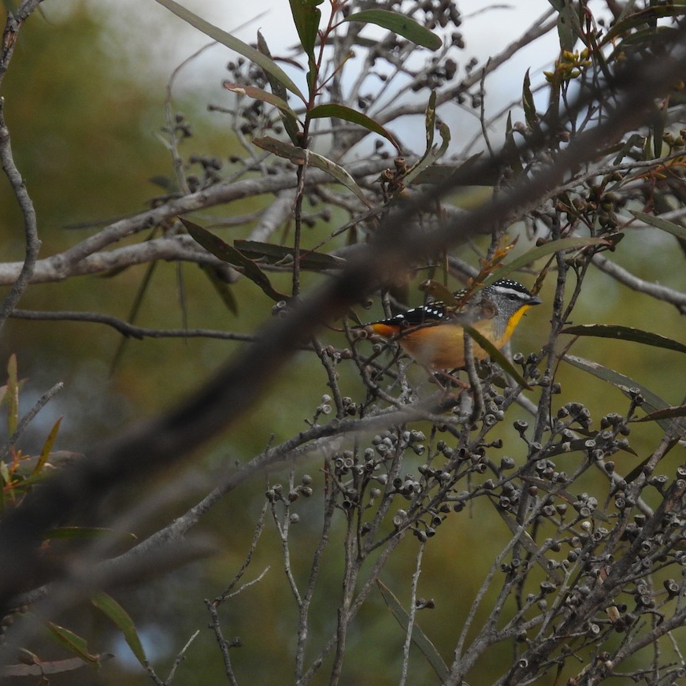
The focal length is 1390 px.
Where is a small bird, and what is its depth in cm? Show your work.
Location: (448, 324)
Edges: (368, 330), (539, 299)
Size in the image = √((539 − 368)² + (330 − 299)²) = 174 px
True size ≈ 9.3 cm
Depth = focal length × true size / size in the image = 1390 × 9.3 / 174 = 74.3 cm
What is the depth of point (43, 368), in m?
1.06
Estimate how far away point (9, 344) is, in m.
1.05
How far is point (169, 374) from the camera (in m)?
1.07
